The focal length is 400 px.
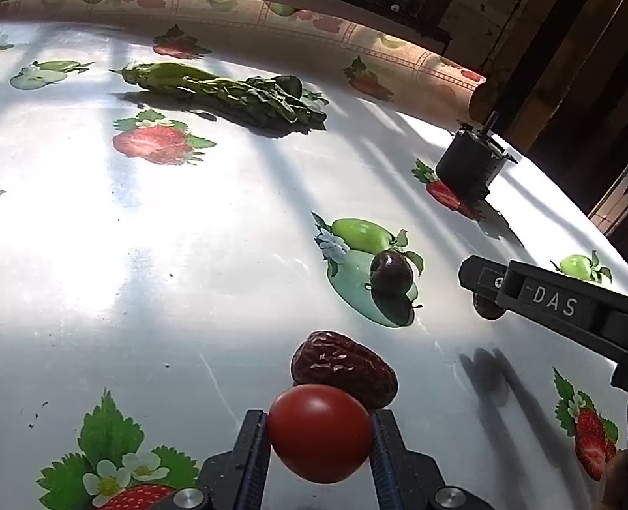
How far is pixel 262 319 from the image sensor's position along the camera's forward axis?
0.181 metres

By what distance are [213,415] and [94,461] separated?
0.049 m

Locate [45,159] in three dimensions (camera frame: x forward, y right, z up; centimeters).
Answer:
(21.2, -17.2, 6.8)

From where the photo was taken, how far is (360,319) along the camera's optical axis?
203 millimetres

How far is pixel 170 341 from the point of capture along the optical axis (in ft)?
0.510

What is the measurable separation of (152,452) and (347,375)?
0.078 meters

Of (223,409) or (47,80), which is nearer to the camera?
(223,409)

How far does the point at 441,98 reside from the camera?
603 millimetres

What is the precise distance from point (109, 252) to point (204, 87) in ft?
0.671

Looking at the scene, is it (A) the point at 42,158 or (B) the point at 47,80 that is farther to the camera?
(B) the point at 47,80

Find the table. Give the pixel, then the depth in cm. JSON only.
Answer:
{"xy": [61, 334], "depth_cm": 13.8}

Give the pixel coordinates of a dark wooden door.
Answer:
[583, 8]

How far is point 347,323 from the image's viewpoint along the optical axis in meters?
0.198

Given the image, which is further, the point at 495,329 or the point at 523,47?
the point at 523,47

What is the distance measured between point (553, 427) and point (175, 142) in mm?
315

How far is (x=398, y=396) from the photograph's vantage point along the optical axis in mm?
175

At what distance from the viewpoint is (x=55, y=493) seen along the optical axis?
0.309 ft

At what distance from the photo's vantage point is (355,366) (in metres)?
0.150

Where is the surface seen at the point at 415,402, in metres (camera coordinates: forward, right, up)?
(0.176, 0.048, -0.069)
